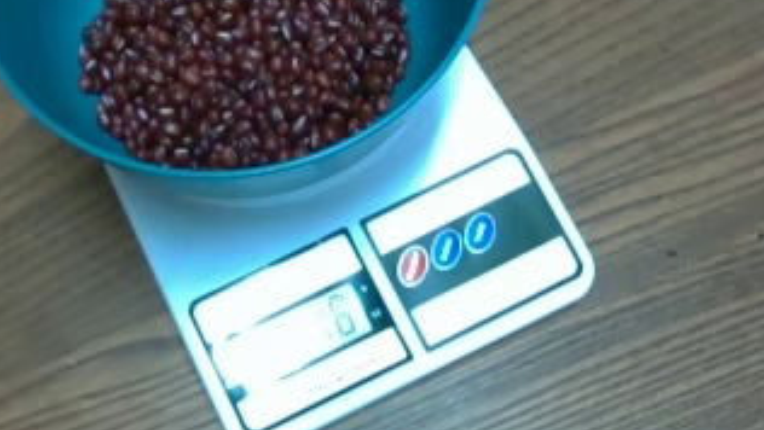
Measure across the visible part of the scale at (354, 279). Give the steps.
Actual span ≈ 15.1 cm
Edge pixels: (175, 317), (532, 151)
Span in pixels = √((532 − 175)² + (317 − 151)²) = 394 px
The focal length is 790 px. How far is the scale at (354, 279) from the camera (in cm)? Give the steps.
Depth = focal length × actual span ÷ span in pixels = 790 × 15.1 ÷ 394 = 30.3 cm
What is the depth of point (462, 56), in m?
0.315
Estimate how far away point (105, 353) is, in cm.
31.7
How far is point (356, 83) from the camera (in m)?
0.283
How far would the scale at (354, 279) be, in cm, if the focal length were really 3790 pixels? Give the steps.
Depth = focal length × actual span ÷ span in pixels = 3790 × 15.1 ÷ 394 = 145.3 cm
